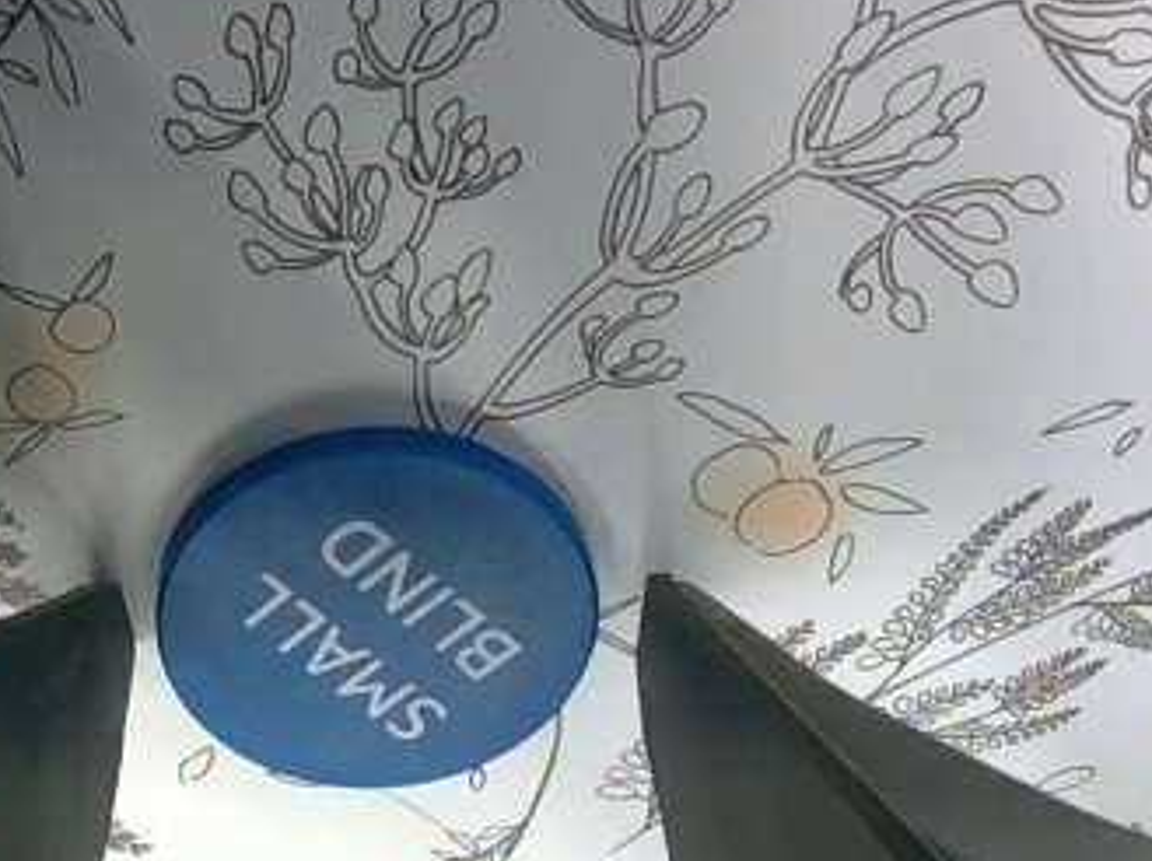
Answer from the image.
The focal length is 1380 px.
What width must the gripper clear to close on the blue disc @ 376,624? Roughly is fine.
2 inches
